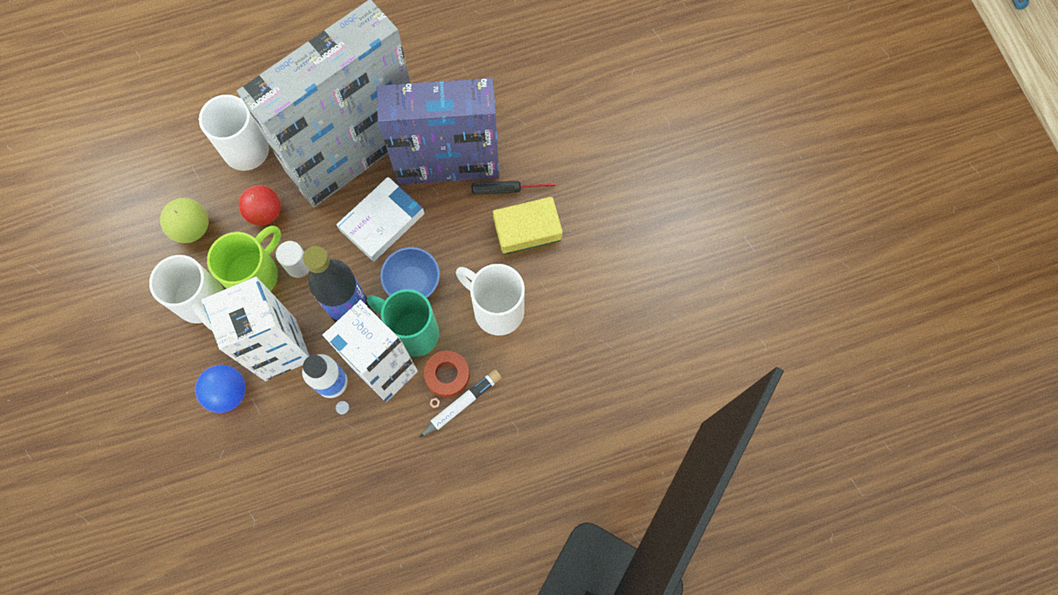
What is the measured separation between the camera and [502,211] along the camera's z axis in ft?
4.299

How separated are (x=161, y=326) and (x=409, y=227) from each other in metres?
0.393

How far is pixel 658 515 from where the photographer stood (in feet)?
3.598

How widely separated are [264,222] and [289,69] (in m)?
0.284

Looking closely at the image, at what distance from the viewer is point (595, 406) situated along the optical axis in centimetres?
126.5

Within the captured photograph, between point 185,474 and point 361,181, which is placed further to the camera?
point 361,181

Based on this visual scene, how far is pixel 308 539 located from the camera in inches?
47.56

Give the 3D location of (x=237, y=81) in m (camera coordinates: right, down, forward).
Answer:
(-0.470, -0.349, 1.411)

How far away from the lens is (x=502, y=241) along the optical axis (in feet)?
4.254

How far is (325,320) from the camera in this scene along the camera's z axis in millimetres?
1298

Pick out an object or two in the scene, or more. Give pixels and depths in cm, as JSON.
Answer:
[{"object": "bottle", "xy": [324, 375], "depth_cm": 117.8}, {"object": "mug", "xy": [228, 123], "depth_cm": 135.2}]

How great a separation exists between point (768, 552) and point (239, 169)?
3.180 feet

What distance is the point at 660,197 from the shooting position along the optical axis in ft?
4.460

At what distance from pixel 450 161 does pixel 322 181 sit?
0.636 feet

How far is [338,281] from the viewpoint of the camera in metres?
1.141

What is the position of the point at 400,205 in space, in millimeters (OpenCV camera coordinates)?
(-195, -140, 1326)

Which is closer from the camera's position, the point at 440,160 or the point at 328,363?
the point at 328,363
